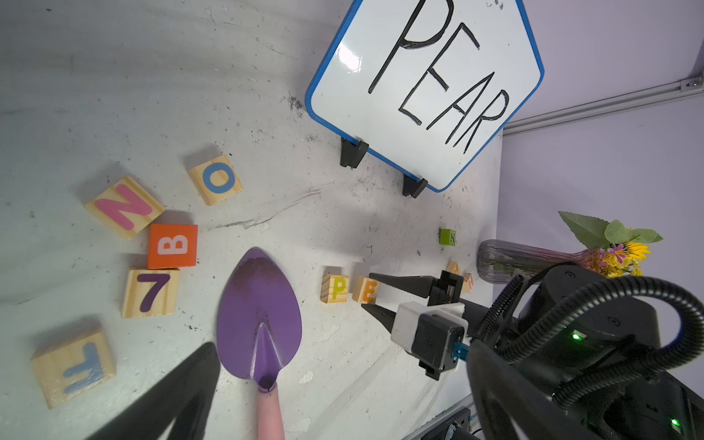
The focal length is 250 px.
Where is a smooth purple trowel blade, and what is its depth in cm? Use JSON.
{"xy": [257, 336], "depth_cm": 21.0}
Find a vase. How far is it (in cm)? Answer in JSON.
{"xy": [502, 257], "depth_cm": 59.3}
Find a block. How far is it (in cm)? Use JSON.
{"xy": [125, 206], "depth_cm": 16.2}
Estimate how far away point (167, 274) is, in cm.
17.6
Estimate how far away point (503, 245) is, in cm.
60.7
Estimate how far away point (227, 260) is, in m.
0.217
